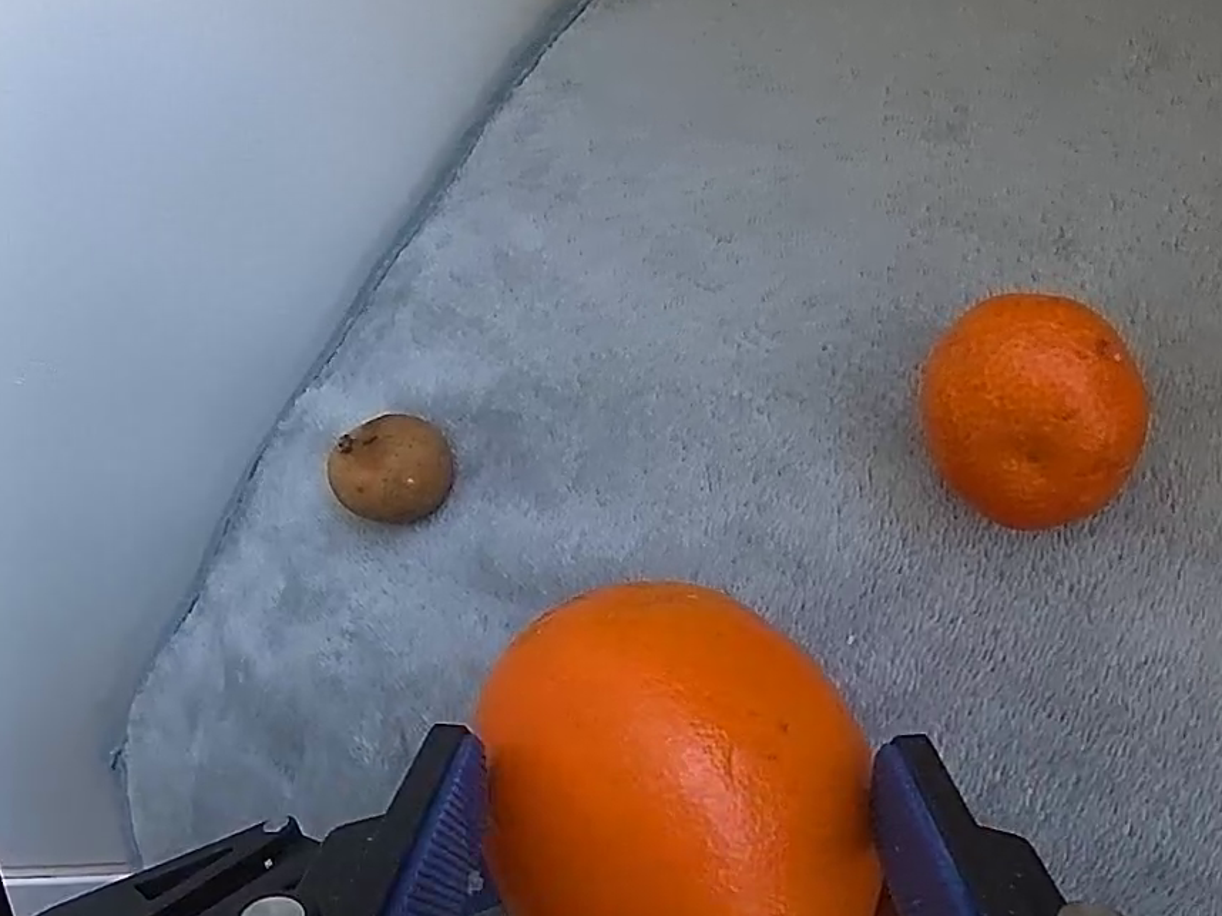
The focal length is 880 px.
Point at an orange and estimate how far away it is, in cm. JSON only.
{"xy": [1031, 396], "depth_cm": 11.7}
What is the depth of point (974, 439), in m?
0.124
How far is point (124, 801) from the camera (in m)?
0.322
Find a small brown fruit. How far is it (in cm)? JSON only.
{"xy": [390, 467], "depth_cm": 19.7}
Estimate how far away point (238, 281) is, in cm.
22.4
